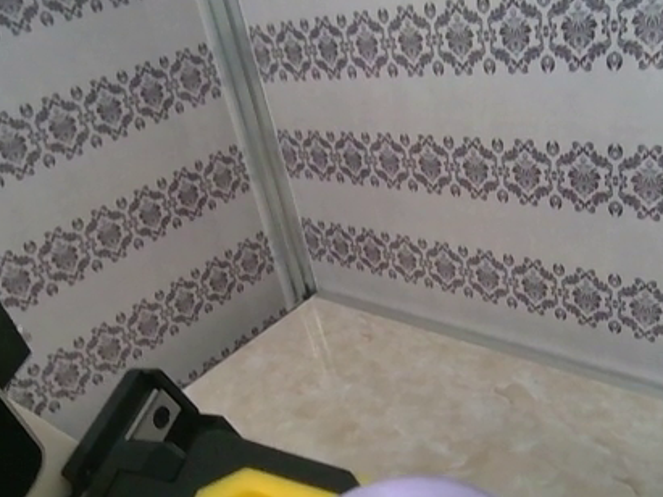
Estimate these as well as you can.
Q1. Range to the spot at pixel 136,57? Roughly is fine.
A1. 77 cm.

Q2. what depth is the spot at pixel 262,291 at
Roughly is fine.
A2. 96 cm.

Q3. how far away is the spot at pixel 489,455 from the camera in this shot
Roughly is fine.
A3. 58 cm.

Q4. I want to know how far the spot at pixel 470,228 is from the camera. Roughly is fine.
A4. 73 cm.

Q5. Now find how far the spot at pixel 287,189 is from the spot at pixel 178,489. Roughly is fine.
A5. 81 cm.

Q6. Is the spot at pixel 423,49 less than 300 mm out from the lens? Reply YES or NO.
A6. NO.

